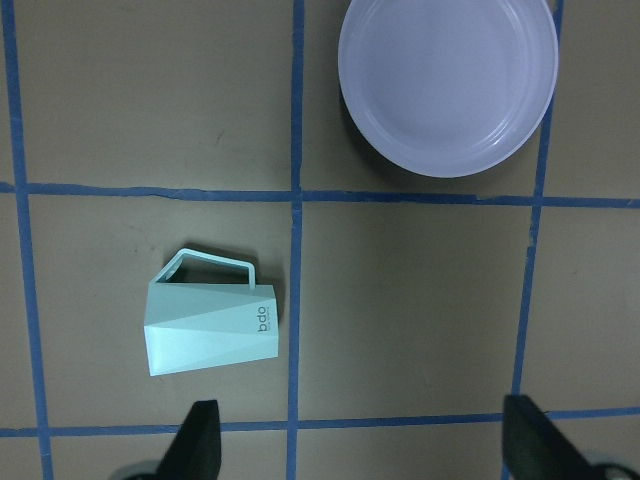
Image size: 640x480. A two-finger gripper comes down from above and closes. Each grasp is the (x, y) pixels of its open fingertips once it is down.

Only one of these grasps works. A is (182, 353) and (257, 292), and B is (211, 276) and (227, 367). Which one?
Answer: B

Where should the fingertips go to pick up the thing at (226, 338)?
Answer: [[211, 369], [222, 277]]

